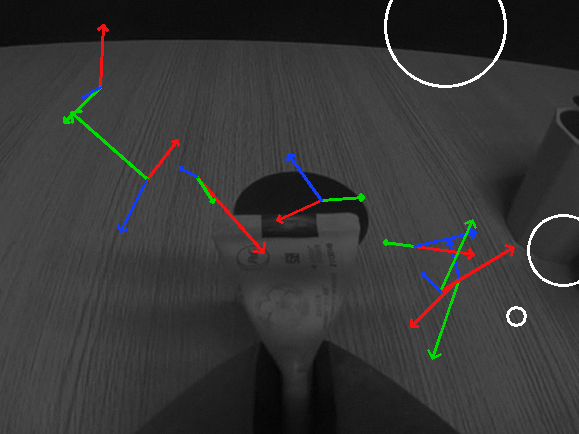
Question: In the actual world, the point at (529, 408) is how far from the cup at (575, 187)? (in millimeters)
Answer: 161 mm

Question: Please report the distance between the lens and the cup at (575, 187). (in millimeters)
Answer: 244 mm

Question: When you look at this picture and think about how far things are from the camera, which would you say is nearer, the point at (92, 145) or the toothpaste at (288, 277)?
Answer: The toothpaste at (288, 277)

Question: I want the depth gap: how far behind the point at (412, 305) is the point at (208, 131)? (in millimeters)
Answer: 129 mm

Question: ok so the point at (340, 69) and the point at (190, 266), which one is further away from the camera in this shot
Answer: The point at (340, 69)

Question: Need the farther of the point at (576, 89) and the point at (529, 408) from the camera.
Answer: The point at (576, 89)

